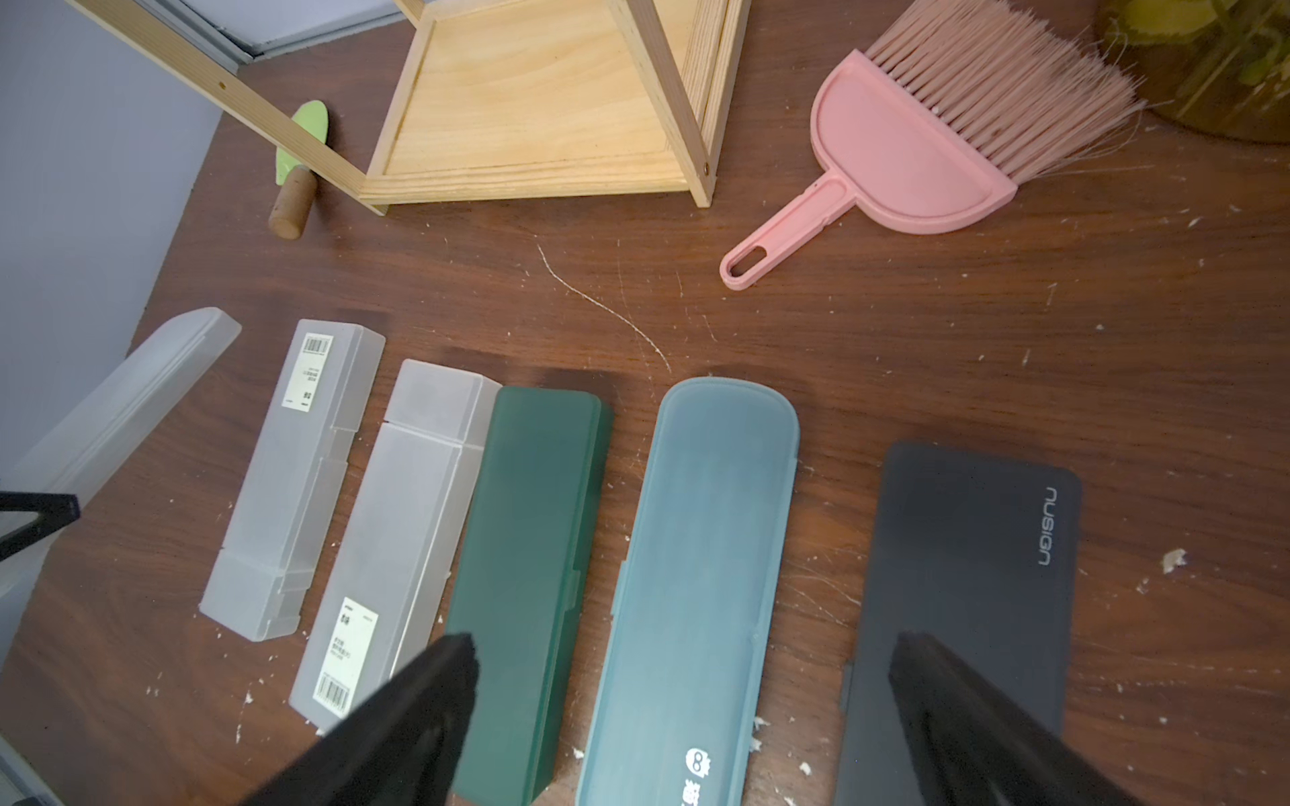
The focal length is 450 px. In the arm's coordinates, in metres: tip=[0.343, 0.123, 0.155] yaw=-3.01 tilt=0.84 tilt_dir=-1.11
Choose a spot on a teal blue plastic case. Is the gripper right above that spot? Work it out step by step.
Teal blue plastic case: pixel (701, 569)
Going straight down, the gripper lands at: (757, 609)
Error right in the image ~ -0.027 m
Error up in the image ~ 0.017 m
Image right, in the arm's axes = (cos(yaw), sin(yaw)) = (cos(-3.01), sin(-3.01)) = (-0.991, -0.131)
Image up, in the arm's axes = (-sin(yaw), cos(yaw)) = (0.131, -0.991)
Move = error right * image right + error up * image up = -0.027 * (-0.991, -0.131) + 0.017 * (0.131, -0.991) = (0.029, -0.013) m
Target = tip + move = (0.343, 0.123) + (0.029, -0.013) = (0.372, 0.110) m
Length of the move = sqrt(0.029**2 + (-0.013)**2) = 0.032 m
Lined up (within 0.02 m)? 0.032 >= 0.02, so no
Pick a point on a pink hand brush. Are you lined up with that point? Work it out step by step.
Pink hand brush: pixel (974, 102)
Going straight down, the gripper lands at: (757, 609)
Error right in the image ~ 0.126 m
Error up in the image ~ 0.236 m
Image right, in the arm's axes = (cos(yaw), sin(yaw)) = (cos(-3.01), sin(-3.01)) = (-0.991, -0.131)
Image up, in the arm's axes = (-sin(yaw), cos(yaw)) = (0.131, -0.991)
Move = error right * image right + error up * image up = 0.126 * (-0.991, -0.131) + 0.236 * (0.131, -0.991) = (-0.094, -0.250) m
Target = tip + move = (0.343, 0.123) + (-0.094, -0.250) = (0.249, -0.127) m
Length of the move = sqrt((-0.094)**2 + (-0.250)**2) = 0.267 m
Lined up (within 0.02 m)? 0.267 >= 0.02, so no
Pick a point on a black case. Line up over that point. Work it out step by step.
Black case: pixel (969, 577)
Going straight down, the gripper lands at: (757, 609)
Error right in the image ~ 0.085 m
Error up in the image ~ 0.015 m
Image right, in the arm's axes = (cos(yaw), sin(yaw)) = (cos(-3.01), sin(-3.01)) = (-0.991, -0.131)
Image up, in the arm's axes = (-sin(yaw), cos(yaw)) = (0.131, -0.991)
Move = error right * image right + error up * image up = 0.085 * (-0.991, -0.131) + 0.015 * (0.131, -0.991) = (-0.082, -0.026) m
Target = tip + move = (0.343, 0.123) + (-0.082, -0.026) = (0.261, 0.097) m
Length of the move = sqrt((-0.082)**2 + (-0.026)**2) = 0.086 m
Lined up before the move (within 0.02 m)? 0.086 >= 0.02, so no
